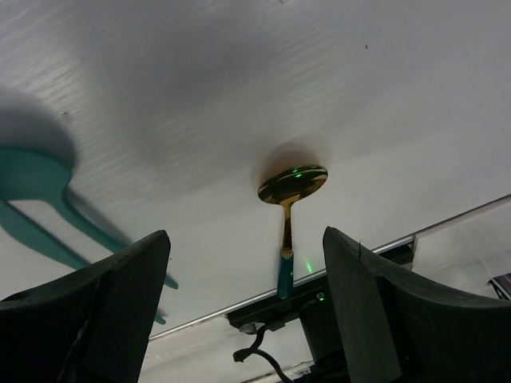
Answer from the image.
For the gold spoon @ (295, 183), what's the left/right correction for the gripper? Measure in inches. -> Estimate: 1.0 inches right.
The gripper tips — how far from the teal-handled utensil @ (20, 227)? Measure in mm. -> 117 millimetres, roughly.
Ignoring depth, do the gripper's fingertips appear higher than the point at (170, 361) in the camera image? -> Yes.
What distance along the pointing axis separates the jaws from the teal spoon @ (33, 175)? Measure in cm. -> Close to 0.9 centimetres.
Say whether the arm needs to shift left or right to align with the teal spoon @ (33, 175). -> That's left.
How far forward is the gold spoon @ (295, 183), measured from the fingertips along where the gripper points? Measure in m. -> Estimated 0.033 metres.
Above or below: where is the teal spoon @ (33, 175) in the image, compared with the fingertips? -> The teal spoon @ (33, 175) appears above the fingertips in the image.
